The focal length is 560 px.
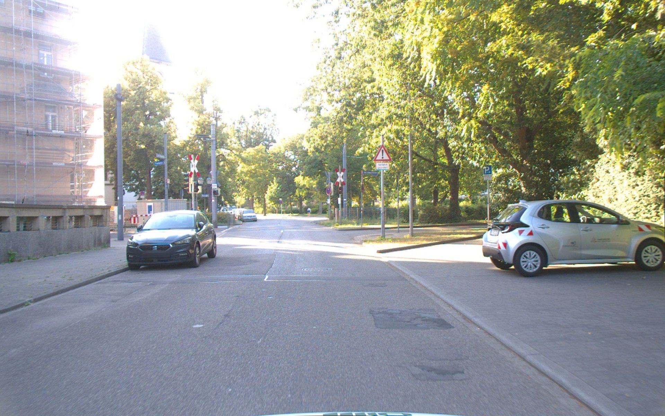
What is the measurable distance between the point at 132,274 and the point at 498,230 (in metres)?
8.75

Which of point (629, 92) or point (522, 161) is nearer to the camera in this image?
point (629, 92)

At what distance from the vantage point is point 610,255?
37.7 feet

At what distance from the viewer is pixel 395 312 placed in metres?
8.22

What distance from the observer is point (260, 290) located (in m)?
10.3

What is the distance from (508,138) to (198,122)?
4406 centimetres

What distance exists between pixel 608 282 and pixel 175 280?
28.3 ft

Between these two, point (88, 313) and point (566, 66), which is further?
point (566, 66)

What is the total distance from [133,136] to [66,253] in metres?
40.8

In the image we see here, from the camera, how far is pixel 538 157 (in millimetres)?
24995

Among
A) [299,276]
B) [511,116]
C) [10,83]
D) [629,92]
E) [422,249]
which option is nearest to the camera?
[629,92]

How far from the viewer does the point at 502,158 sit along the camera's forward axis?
26.0 metres

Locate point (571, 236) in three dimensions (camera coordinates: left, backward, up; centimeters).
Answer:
(-479, -1147, -63)

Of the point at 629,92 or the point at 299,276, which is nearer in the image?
the point at 629,92

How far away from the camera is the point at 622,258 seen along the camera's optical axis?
37.7ft

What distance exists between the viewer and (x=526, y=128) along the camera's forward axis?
2537cm

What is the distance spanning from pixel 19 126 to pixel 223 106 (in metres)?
28.7

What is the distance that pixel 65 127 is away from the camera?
3758cm

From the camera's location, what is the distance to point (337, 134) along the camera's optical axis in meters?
33.0

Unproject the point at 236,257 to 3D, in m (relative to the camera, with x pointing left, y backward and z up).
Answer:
(3.15, -17.40, -1.58)

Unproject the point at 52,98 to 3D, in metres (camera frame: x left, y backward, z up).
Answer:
(18.98, -37.17, 6.74)

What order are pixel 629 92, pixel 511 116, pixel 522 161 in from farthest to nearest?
pixel 522 161, pixel 511 116, pixel 629 92

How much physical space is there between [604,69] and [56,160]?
36.5 m
